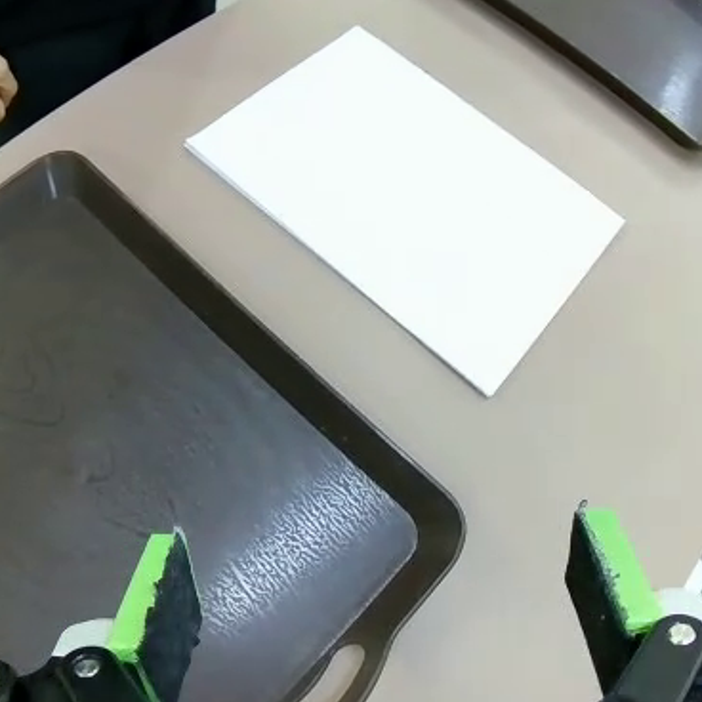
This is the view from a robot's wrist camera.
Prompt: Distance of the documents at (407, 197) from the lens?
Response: about 20.8 inches

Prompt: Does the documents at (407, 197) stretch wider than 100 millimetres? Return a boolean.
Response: true

